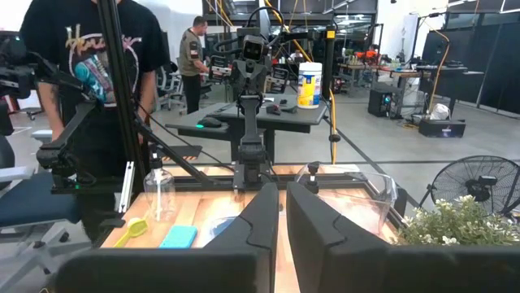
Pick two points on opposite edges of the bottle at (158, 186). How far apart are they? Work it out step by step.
Actual size ≈ 20.4 cm
Edges: (153, 144), (163, 220)
Size in pixels = sqrt((163 - 153)^2 + (220 - 144)^2) = 77 px
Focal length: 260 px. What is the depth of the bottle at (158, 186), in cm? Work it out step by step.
Depth = focal length * actual size / size in pixels = 260 * 20.4 / 77 = 68.9 cm
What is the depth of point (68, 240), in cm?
178.5
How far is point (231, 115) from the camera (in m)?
1.275
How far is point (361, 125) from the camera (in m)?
4.431
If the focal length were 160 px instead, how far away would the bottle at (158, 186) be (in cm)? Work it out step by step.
Depth = focal length * actual size / size in pixels = 160 * 20.4 / 77 = 42.4 cm
